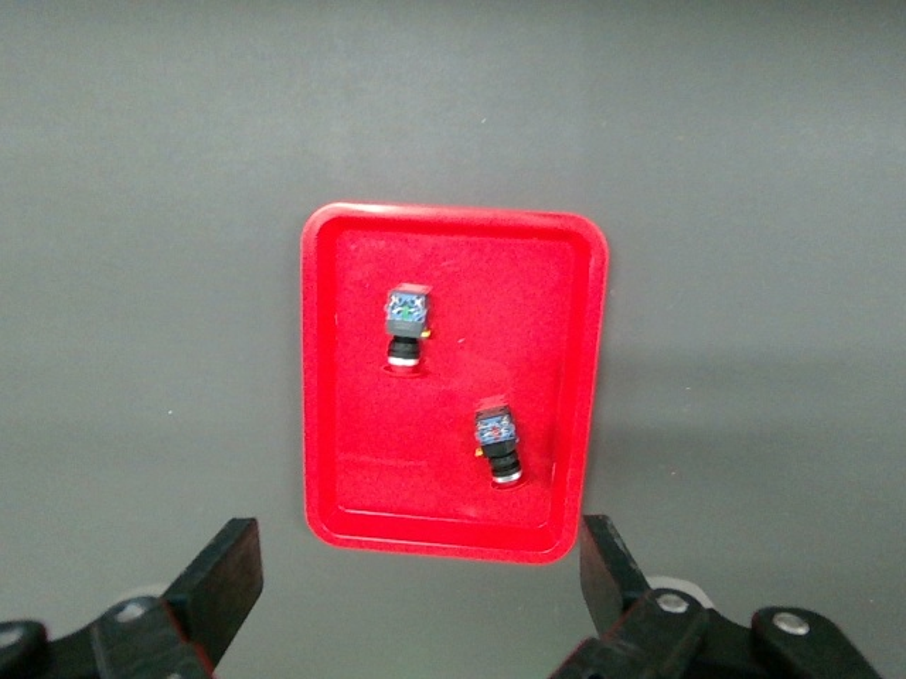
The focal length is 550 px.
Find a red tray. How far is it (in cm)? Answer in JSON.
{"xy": [398, 481], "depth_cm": 54.8}
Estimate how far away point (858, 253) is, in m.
0.471
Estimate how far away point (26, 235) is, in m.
0.520
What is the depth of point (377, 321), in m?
0.514
